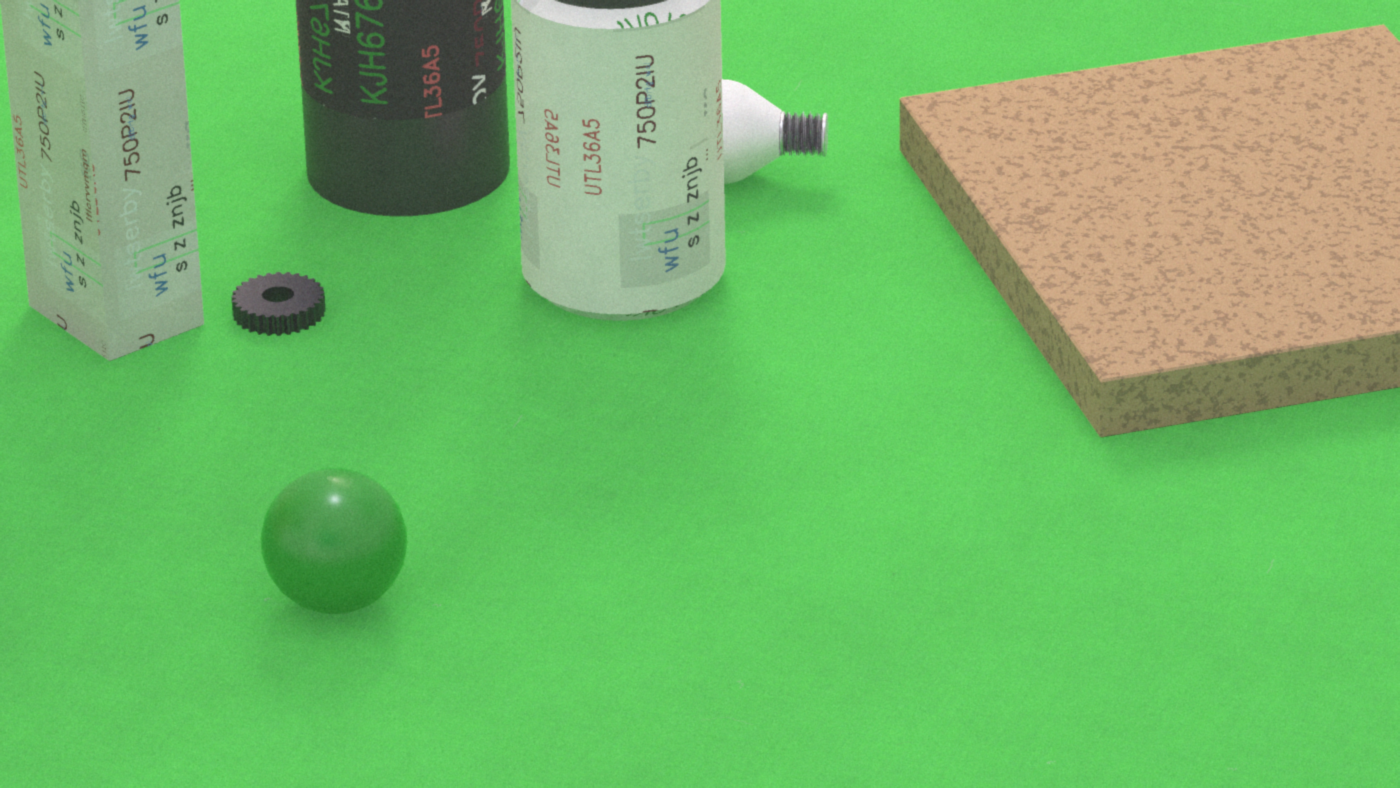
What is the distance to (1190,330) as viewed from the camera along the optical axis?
180.5 centimetres

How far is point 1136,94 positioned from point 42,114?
41.3 centimetres

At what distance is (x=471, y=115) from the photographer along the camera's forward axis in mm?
1925

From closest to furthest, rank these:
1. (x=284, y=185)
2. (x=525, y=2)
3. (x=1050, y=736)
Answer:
1. (x=1050, y=736)
2. (x=525, y=2)
3. (x=284, y=185)

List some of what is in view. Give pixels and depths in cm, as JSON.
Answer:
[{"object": "ball", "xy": [333, 540], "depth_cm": 167.4}, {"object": "box", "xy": [1187, 222], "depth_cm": 187.2}]

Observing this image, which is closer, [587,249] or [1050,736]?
[1050,736]

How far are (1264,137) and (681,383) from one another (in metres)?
0.252

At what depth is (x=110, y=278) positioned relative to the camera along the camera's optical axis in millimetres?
1831

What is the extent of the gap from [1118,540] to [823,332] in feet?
0.556

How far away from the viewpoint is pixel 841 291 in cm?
188.0

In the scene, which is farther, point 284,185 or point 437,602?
point 284,185

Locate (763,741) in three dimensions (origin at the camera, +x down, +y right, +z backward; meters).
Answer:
(0.108, 0.020, -1.636)

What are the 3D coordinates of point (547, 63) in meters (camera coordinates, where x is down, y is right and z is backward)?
(-0.114, -0.053, -1.816)

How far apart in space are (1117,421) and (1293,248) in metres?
0.112

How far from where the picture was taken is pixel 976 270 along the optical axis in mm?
1892

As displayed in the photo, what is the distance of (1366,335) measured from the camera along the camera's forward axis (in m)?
1.800

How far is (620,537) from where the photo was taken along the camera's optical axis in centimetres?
174.0

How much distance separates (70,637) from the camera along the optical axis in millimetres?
1694
